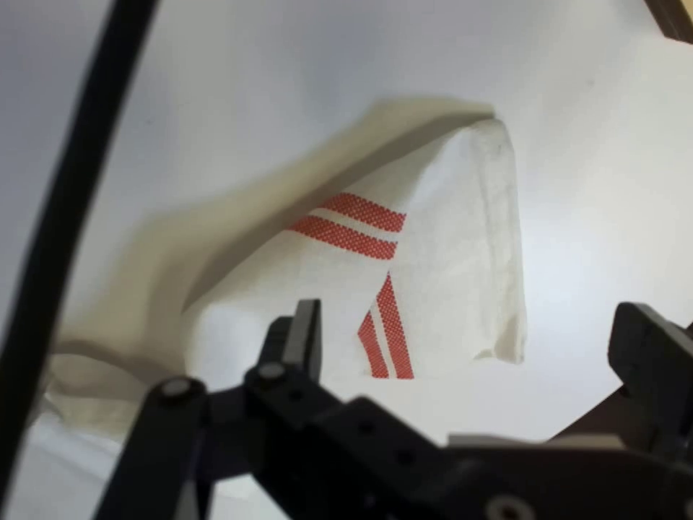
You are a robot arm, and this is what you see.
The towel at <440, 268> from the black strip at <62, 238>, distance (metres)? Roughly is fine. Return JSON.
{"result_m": 0.19}
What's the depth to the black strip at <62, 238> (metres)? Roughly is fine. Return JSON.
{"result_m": 0.26}
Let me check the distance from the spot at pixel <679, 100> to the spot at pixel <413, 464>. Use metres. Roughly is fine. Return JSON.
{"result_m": 0.23}
